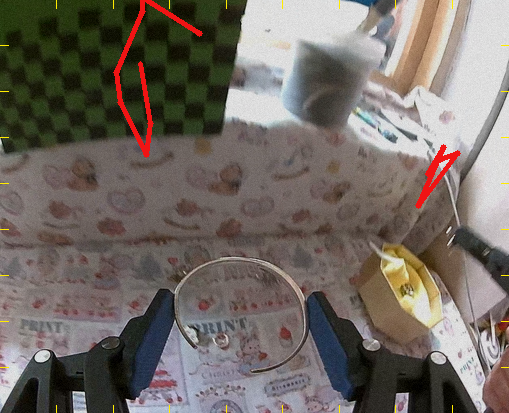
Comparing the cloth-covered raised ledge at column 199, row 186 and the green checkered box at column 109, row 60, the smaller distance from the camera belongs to the green checkered box.
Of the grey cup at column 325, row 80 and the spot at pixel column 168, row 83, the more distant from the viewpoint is the grey cup at column 325, row 80.
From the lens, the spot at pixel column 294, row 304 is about 23.8 centimeters away.
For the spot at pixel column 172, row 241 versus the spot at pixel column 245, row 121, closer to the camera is the spot at pixel column 245, row 121.
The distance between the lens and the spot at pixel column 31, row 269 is 18.2 centimeters.
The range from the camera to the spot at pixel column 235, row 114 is 19.8 centimeters.
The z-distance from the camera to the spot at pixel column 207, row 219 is 25.6 centimeters.
